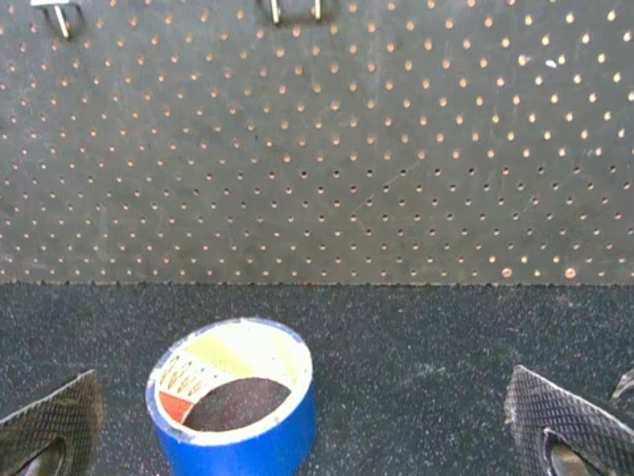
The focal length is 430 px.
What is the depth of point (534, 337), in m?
0.315
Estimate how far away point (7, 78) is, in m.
0.329
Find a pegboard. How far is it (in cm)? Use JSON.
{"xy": [420, 140], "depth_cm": 31.8}
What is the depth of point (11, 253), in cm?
40.3
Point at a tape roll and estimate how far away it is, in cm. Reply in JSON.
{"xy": [247, 348], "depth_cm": 28.6}
